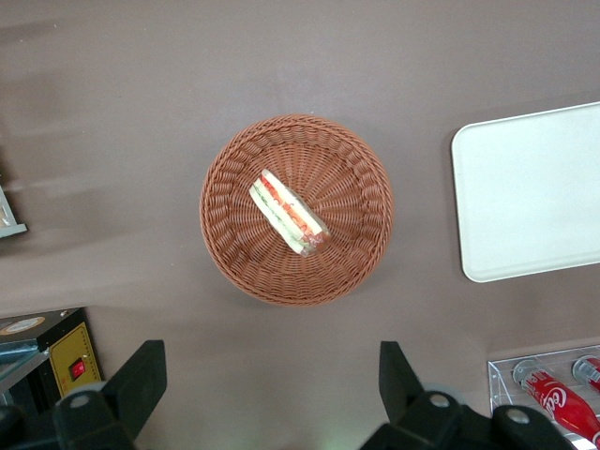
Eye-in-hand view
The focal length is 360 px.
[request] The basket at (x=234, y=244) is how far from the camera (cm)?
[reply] 59.0 centimetres
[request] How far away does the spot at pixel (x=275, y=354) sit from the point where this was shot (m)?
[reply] 0.650 metres
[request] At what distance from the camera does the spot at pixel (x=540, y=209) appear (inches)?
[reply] 23.7 inches
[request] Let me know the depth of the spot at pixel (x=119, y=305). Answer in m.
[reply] 0.630 metres
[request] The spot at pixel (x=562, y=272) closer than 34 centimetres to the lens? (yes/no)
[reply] no
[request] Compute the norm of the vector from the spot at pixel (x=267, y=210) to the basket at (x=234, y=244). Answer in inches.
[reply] 4.1 inches
